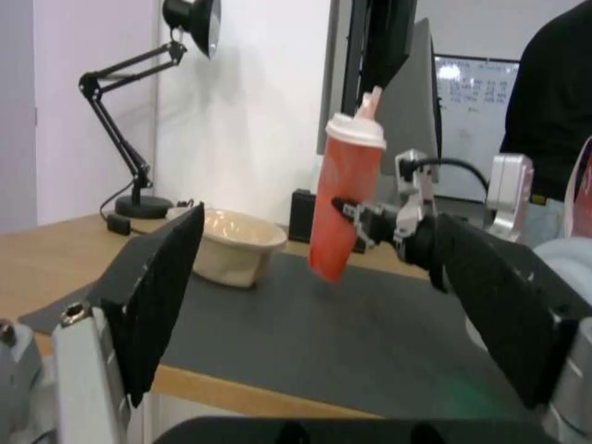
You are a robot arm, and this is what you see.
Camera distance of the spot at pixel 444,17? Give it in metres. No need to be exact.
2.63 metres.
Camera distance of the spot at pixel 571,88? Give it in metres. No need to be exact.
1.05 metres.
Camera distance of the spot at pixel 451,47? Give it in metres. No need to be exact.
2.64 metres.
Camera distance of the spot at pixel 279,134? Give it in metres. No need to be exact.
0.93 metres.
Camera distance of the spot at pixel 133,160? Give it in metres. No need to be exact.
0.80 metres.
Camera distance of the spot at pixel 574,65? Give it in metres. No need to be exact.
1.05 metres.
